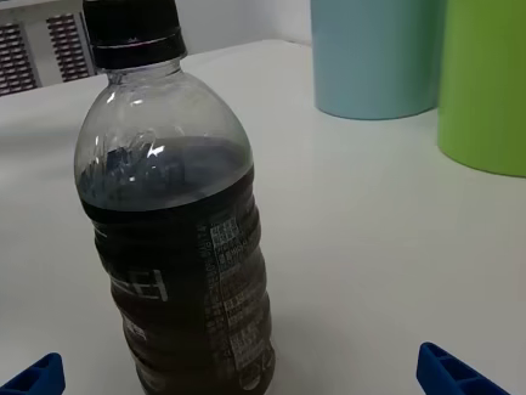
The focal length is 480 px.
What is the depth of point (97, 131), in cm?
16.6
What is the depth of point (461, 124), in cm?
41.4
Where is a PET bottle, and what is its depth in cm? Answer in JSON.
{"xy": [176, 224], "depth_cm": 16.4}
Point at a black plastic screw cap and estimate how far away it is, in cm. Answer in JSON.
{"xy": [134, 27], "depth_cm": 15.2}
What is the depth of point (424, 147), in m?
0.468
